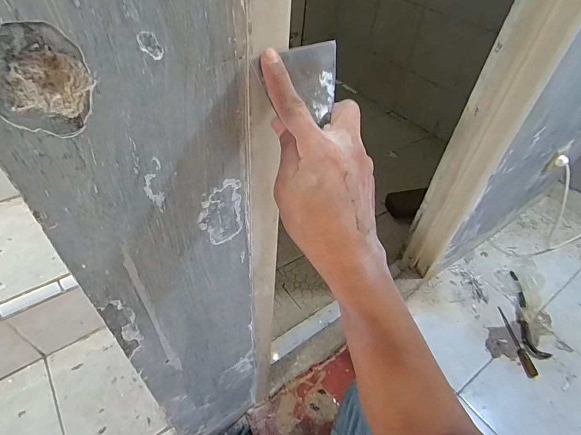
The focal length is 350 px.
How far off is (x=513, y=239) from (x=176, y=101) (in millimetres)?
1460

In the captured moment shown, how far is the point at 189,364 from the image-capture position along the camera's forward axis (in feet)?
1.691

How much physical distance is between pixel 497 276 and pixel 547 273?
16.9 centimetres

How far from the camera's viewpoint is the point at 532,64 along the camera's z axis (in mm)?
672

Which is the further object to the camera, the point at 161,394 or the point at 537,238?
the point at 537,238

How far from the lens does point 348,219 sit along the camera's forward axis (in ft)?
0.813

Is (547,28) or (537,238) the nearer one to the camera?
(547,28)

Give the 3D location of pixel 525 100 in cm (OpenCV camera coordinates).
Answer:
(48.0, -23.8, 71.0)

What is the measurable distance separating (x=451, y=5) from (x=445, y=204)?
1.149 m

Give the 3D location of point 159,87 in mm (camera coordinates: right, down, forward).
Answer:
(-89, -89, 238)

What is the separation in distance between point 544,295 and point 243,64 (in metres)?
1.285

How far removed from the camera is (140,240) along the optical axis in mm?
310

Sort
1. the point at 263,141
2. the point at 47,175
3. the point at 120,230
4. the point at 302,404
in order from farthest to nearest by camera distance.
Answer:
the point at 302,404
the point at 263,141
the point at 120,230
the point at 47,175

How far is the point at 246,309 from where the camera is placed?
517 mm

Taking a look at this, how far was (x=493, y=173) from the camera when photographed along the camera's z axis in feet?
2.881

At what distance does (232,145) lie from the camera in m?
0.309

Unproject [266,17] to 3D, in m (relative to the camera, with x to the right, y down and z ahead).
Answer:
(-0.017, -0.144, 0.251)

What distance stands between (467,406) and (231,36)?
1035 millimetres

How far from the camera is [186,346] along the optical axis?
1.563 ft

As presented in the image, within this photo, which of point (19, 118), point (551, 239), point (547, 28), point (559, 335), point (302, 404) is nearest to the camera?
point (19, 118)

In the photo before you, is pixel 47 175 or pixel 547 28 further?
pixel 547 28

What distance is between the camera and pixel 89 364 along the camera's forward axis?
748 mm

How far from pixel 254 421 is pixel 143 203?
733mm
